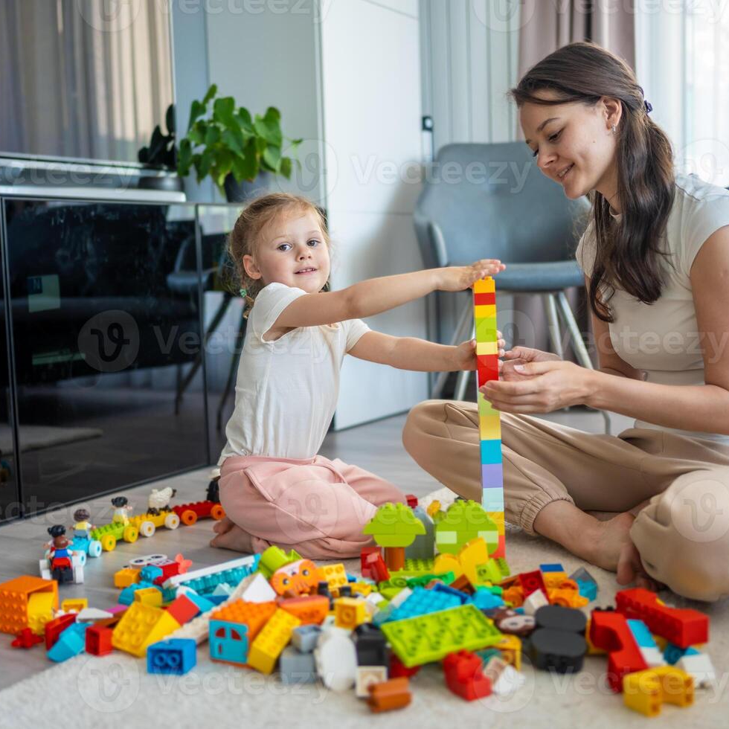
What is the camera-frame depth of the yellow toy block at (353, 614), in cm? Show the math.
Edge pixels: (333, 613), (369, 613)
Real size across the line of sight ~ 4.5 cm
Size in the image = 369 - 333 = 36 px
Focal length ~ 910 px
Distance = focal length * real size / size in the image = 910 * 4.5 / 36 = 113.8 cm
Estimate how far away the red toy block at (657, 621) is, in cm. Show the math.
Edge pixels: (615, 598), (708, 637)
Real size across the line of sight ~ 12.2 cm
Size in the image = sqrt((708 - 615)**2 + (637 - 598)**2) = 101 px
Distance = focal length * real size / size in the image = 910 * 12.2 / 101 = 109.9 cm
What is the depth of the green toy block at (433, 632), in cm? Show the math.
Edge pixels: (389, 646), (492, 622)
Real size across the line of sight ~ 12.3 cm
Size in the image = sqrt((492 - 389)**2 + (646 - 622)**2) = 106 px
Distance = focal length * real size / size in the image = 910 * 12.3 / 106 = 105.6 cm
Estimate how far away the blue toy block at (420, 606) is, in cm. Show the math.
Edge pixels: (388, 616), (461, 599)
Real size across the line of sight ~ 9.5 cm
Size in the image = sqrt((461 - 388)**2 + (616 - 599)**2) = 75 px
Distance = focal length * real size / size in the image = 910 * 9.5 / 75 = 115.3 cm
